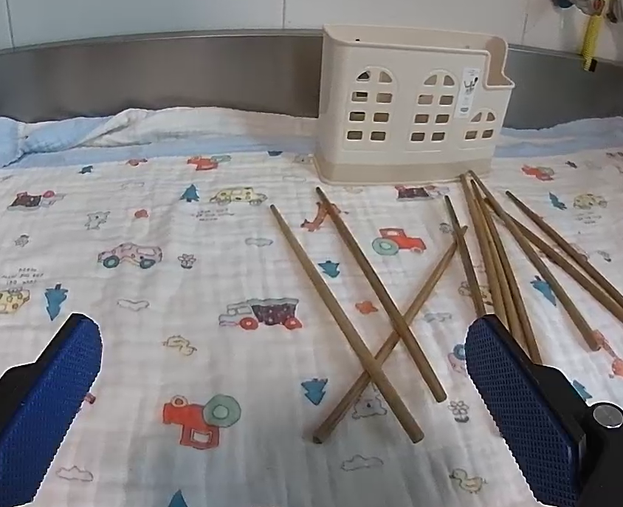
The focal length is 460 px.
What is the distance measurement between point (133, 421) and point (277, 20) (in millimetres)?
433

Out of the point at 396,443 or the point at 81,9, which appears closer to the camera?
the point at 396,443

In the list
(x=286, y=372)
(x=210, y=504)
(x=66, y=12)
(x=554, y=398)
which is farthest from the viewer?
(x=66, y=12)

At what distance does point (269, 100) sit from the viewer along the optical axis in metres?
0.500

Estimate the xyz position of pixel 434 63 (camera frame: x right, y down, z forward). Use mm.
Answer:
(109, -162, 361)

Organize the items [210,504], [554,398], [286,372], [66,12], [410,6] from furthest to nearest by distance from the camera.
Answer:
[410,6] → [66,12] → [286,372] → [210,504] → [554,398]

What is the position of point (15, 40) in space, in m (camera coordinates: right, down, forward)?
(-0.349, -0.241, 0.410)

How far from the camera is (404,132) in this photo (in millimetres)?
408

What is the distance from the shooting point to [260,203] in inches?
15.85

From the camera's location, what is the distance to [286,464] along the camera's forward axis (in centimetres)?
22.6

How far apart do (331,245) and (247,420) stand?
167mm

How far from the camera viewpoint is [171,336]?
0.932 feet

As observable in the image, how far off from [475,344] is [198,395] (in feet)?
0.611

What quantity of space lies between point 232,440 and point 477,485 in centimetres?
13.7

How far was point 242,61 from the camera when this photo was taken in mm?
465

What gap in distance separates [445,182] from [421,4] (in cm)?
22.4

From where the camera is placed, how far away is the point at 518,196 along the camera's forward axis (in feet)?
1.454

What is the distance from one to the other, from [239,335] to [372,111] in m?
0.228

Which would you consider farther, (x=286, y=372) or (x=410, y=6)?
(x=410, y=6)

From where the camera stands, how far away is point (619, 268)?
359 mm

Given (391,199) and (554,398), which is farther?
(391,199)

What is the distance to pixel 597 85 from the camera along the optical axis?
56.6 cm

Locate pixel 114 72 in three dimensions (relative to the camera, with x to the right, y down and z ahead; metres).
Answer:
(-0.220, -0.198, 0.444)
